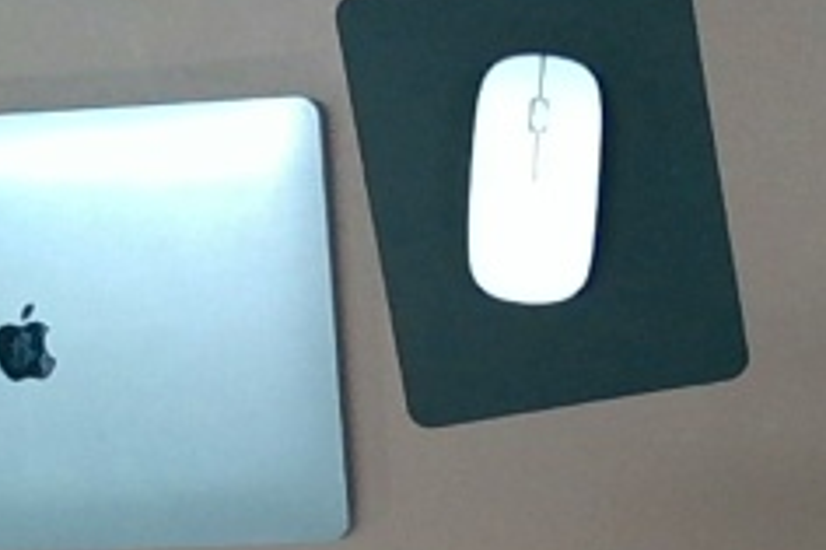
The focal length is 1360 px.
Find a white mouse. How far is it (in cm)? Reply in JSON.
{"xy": [540, 113], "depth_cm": 61.7}
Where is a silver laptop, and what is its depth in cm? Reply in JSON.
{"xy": [40, 331], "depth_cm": 64.9}
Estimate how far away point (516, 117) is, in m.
0.62
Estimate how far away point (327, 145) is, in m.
0.64
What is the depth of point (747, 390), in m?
0.65
